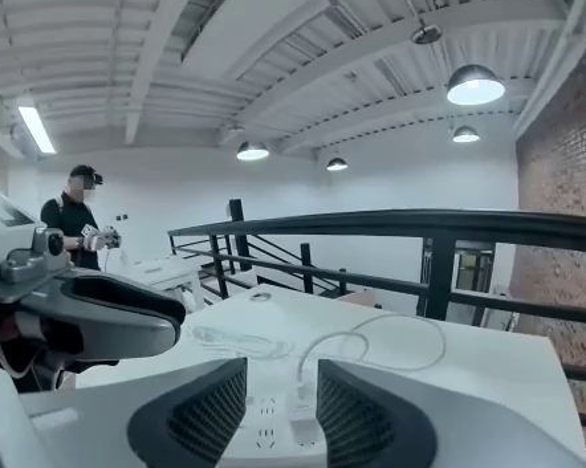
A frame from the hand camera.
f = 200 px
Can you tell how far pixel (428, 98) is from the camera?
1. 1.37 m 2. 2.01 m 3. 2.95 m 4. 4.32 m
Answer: 3
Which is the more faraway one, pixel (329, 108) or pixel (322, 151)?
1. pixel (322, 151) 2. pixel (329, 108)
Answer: 1
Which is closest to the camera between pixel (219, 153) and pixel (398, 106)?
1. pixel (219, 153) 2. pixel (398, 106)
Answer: 2
